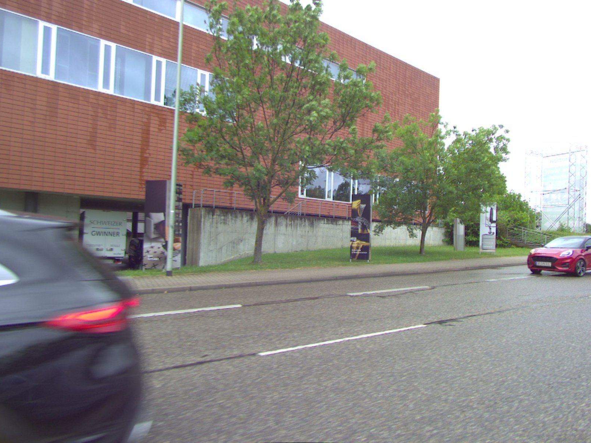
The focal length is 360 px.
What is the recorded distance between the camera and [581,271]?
46.1ft

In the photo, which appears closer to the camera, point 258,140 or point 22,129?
point 258,140

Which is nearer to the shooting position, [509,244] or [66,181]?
[66,181]

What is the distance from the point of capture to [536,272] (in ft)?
44.7

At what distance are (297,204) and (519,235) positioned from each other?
19829mm

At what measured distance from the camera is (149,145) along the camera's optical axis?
19894mm

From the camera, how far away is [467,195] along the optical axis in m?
18.3

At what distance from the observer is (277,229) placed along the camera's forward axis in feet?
73.8

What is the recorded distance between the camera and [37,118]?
17096 millimetres

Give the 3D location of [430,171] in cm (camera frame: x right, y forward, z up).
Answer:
(732, 1950, 258)

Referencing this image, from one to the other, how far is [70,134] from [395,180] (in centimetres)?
1642

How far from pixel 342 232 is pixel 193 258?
23888 mm

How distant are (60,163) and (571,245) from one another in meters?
22.7

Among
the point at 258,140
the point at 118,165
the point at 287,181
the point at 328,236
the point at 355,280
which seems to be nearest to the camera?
the point at 355,280

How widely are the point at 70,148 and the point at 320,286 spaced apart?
14.7m

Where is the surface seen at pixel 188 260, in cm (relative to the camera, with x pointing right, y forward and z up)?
(-60, 208, -21)

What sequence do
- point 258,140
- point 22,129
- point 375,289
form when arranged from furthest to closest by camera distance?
point 22,129
point 258,140
point 375,289

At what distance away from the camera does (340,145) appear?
42.0 feet

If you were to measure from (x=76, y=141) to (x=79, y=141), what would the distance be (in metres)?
0.14

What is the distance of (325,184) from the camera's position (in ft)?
89.0

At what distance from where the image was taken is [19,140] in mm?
16690

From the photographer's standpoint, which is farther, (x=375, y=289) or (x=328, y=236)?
(x=328, y=236)

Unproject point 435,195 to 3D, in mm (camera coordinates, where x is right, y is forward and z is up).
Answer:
(8001, 20622, 1410)
